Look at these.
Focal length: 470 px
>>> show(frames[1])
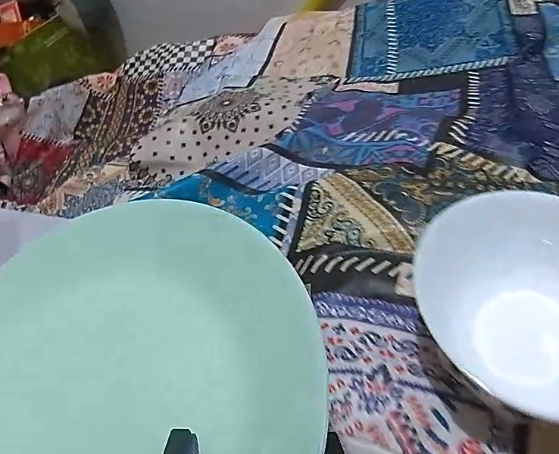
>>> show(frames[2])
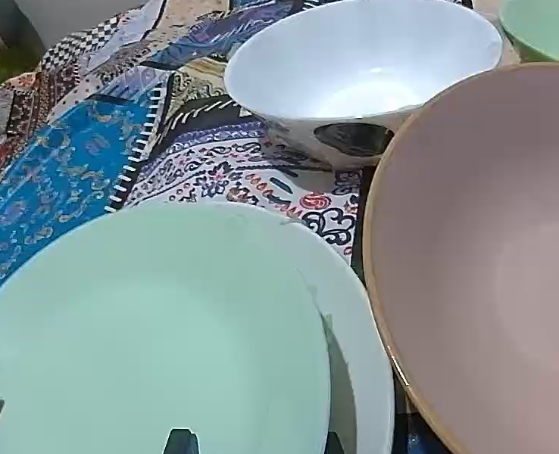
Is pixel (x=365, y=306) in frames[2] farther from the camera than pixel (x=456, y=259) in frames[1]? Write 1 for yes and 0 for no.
0

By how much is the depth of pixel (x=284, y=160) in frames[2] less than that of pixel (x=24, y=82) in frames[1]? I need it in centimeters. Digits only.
108.0

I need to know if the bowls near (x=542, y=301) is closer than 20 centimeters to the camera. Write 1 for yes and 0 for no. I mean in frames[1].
0

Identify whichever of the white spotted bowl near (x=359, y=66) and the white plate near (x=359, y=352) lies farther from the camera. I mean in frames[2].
white spotted bowl

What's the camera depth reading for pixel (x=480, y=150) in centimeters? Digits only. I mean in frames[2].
15.8

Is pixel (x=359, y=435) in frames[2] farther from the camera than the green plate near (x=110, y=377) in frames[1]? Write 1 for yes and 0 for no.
0

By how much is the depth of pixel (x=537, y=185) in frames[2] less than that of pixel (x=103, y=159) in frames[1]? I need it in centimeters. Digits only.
70.7

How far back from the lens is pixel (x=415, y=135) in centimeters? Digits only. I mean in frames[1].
41.0

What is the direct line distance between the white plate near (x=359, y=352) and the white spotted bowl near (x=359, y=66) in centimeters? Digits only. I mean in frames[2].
20.7

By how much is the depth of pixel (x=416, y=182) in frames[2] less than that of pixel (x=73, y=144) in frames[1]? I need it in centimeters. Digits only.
77.8

